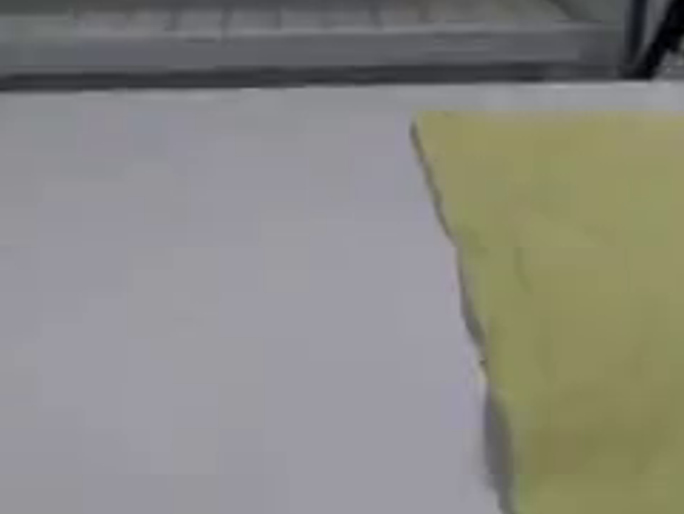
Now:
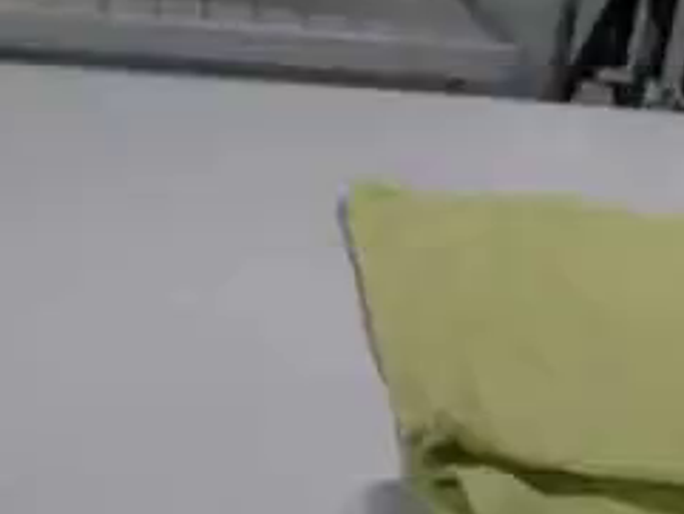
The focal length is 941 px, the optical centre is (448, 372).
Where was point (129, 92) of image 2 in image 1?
[185, 110]
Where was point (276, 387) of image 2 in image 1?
[311, 410]
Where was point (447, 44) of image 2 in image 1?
[518, 28]
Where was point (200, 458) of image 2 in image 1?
[226, 492]
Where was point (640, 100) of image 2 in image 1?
out of view
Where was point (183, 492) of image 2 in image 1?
out of view
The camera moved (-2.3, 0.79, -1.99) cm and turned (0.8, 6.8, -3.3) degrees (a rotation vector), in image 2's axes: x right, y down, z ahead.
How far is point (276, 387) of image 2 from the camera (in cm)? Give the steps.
Match in image 1: (311, 410)
Lens distortion: small
Corrected for the turn = (311, 410) rotated by (-0.8, -6.8, 3.3) degrees = (192, 413)
Disparity in x = 192 - 276 = -84 px
Pixels from centre = 192 - 448 = -256 px
Depth = (focal length * move right - pixels from centre * move ahead) / disparity = (941 * (-2.3) - (-256) * (-1.99)) / (-84) = (-2164.3 - 509.44) / (-84) = -2673.74 / (-84) = 31.8 cm
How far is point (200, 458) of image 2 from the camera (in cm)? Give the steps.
Match in image 1: (226, 492)
Lens distortion: small
Corrected for the turn = (226, 492) rotated by (-0.8, -6.8, 3.3) degrees = (96, 493)
Disparity in x = 96 - 200 = -104 px
Pixels from centre = 96 - 448 = -352 px
Depth = (focal length * move right - pixels from centre * move ahead) / disparity = (941 * (-2.3) - (-352) * (-1.99)) / (-104) = (-2164.3 - 700.48) / (-104) = -2864.78 / (-104) = 27.5 cm
